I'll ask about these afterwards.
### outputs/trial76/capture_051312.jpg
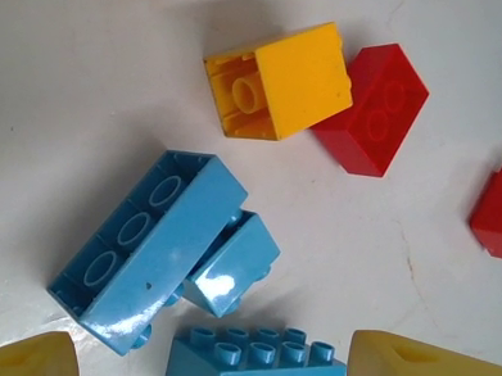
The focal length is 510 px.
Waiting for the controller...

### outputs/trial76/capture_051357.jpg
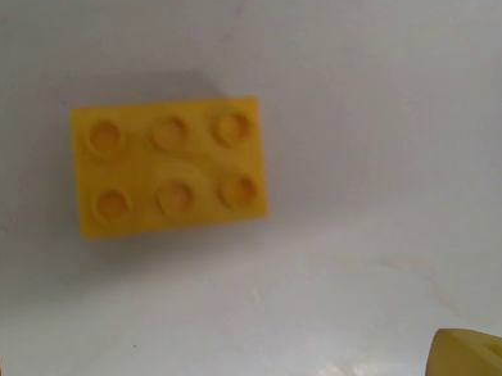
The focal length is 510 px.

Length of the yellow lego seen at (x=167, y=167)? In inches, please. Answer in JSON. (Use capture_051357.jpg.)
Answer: {"value_in": 1.9}
